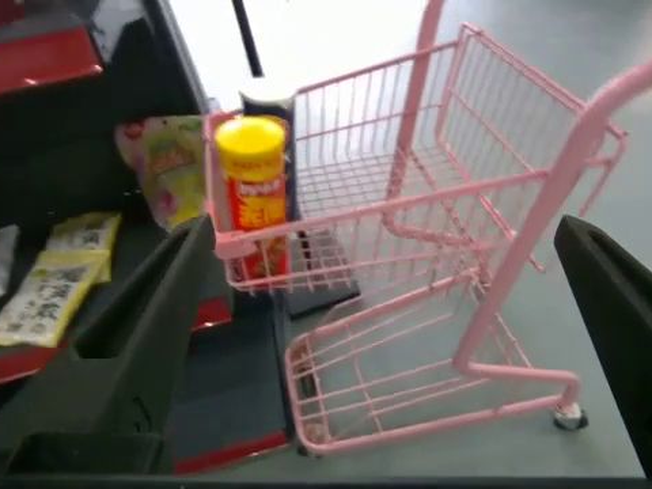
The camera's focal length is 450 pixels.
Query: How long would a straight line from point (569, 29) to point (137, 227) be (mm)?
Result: 2733 mm.
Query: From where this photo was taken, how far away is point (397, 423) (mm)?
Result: 1039 mm.
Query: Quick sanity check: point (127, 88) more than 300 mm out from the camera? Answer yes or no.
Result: Yes.
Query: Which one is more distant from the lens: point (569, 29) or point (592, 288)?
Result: Point (569, 29).
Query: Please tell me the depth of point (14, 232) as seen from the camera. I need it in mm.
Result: 876 mm.
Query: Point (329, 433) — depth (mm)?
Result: 924 mm.
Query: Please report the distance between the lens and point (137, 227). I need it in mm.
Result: 858 mm.
